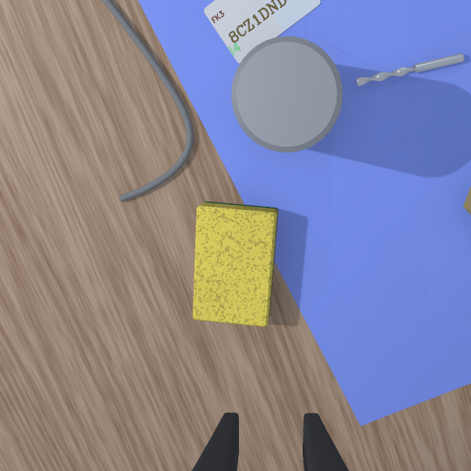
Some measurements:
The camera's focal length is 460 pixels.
How should I move — left/right, up/down — so the gripper aims at the card, in metres?
Answer: left 0.016, then up 0.179
Suppose you drive the end effector forward by 0.16 m. Would you still come up short of the drill bit? Yes or no?
Answer: yes
If the end effector wanted to touch the can, how should it shift along each of its own axes, in metres?
Answer: right 0.010, then up 0.110, then forward 0.199
What advance is still needed to bring the fingertips level with the card, in metres? Number only.
Answer: 0.308
pointing at the drill bit: required horizontal and vertical move
Give it in metres.
Answer: right 0.120, then up 0.139
